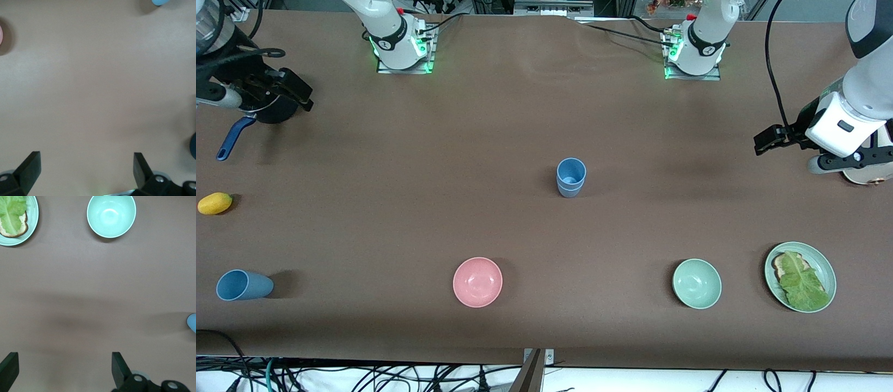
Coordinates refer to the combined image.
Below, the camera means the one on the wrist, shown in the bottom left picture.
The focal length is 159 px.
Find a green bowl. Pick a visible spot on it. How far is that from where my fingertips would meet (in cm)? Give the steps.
Where the fingertips would meet: pixel (65, 355), depth: about 16.4 cm
Green bowl: pixel (111, 216), depth: about 47.8 cm
Forward = object depth - fingertip depth = 47.8 - 16.4 = 31.4 cm
Right of the fingertips: about 11.9 cm
Down from the fingertips: about -30.4 cm
Straight-line distance = sqrt(forward^2 + right^2 + down^2) = sqrt(31.4^2 + 11.9^2 + (-30.4)^2) = 45.3 cm
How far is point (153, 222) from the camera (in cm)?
48.3
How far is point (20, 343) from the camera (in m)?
0.584
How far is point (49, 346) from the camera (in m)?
0.581
